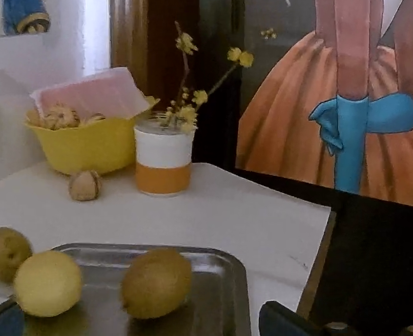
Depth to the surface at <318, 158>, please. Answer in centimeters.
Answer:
81.0 cm
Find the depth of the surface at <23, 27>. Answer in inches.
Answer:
20.2 in
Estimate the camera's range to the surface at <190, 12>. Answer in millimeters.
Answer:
736 mm
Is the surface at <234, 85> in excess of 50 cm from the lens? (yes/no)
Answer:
Yes
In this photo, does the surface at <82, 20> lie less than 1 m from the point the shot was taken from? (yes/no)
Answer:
Yes
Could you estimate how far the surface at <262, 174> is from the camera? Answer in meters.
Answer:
0.865 m
